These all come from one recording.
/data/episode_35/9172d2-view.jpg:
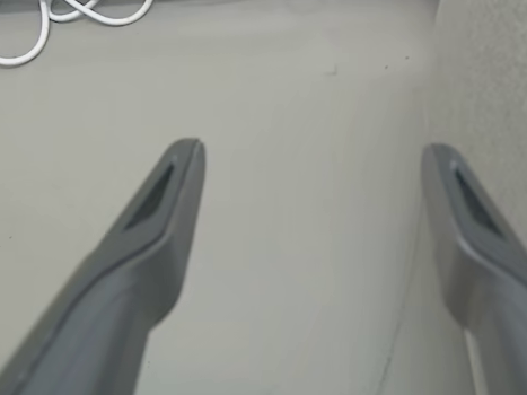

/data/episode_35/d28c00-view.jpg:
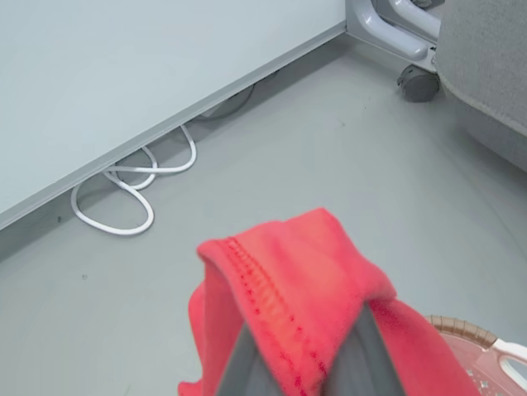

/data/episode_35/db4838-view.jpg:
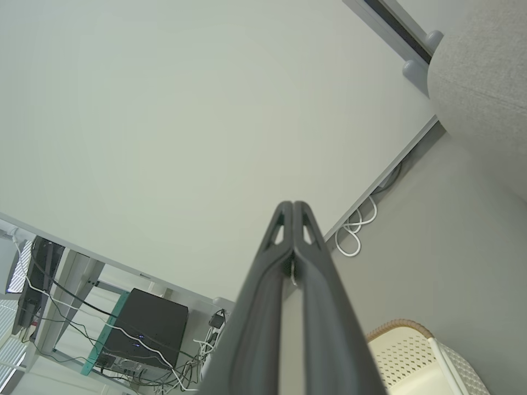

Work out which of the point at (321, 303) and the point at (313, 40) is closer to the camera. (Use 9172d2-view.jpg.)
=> the point at (321, 303)
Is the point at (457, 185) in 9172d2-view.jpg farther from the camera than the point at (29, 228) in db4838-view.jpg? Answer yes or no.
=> no
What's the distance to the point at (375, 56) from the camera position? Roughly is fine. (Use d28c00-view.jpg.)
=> 74 centimeters
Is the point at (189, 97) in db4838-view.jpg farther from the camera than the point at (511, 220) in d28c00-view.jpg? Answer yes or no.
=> yes
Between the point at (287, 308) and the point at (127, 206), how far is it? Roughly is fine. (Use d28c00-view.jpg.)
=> 58 centimeters
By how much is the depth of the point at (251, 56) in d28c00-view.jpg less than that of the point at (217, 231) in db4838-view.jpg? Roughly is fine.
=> 25 centimeters
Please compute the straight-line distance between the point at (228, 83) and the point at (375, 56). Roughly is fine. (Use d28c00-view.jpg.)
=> 30 centimeters
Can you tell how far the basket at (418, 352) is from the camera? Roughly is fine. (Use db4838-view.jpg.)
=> 44 centimeters
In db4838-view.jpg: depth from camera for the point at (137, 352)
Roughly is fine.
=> 175 centimeters
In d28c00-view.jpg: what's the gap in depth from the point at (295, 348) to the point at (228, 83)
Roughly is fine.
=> 56 centimeters
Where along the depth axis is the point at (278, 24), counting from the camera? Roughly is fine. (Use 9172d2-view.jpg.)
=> 60 centimeters
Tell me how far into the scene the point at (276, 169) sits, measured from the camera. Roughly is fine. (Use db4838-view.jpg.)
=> 76 centimeters
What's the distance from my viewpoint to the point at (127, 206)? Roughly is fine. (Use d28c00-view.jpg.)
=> 62 centimeters
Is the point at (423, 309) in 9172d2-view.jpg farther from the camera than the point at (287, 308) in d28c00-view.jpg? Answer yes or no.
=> yes
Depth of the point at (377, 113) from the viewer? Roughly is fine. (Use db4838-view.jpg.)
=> 68 centimeters
